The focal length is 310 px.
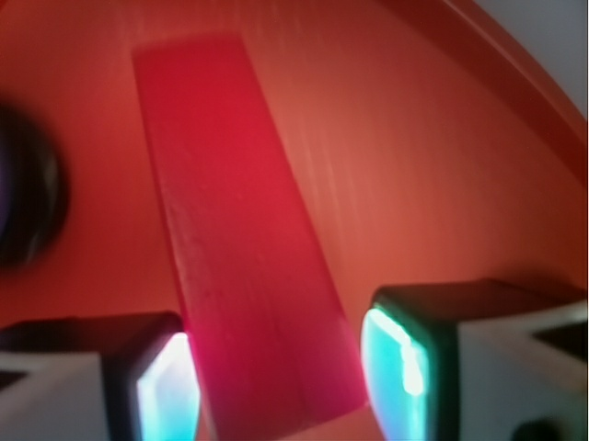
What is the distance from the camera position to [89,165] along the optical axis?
5.18 inches

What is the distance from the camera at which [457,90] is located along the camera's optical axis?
0.481 ft

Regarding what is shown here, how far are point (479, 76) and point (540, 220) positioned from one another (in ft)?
0.291

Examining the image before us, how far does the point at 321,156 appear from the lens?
0.144 m

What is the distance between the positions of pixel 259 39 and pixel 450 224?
0.132m

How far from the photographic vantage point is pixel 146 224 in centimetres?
13.8

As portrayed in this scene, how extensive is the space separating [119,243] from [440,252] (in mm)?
162

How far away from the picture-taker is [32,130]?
11.9 centimetres

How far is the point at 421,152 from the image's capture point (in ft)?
0.490

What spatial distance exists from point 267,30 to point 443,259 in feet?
0.473

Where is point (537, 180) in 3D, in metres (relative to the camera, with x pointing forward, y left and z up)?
(0.159, -0.145, 0.025)

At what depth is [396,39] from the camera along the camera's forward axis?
14.0cm

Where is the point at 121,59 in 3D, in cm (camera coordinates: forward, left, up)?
(12.7, 6.9, 7.3)

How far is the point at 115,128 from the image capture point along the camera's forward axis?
0.131m

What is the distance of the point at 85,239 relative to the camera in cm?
13.6

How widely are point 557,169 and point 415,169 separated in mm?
93

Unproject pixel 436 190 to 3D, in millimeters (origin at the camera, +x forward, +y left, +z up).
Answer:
(153, -81, 18)
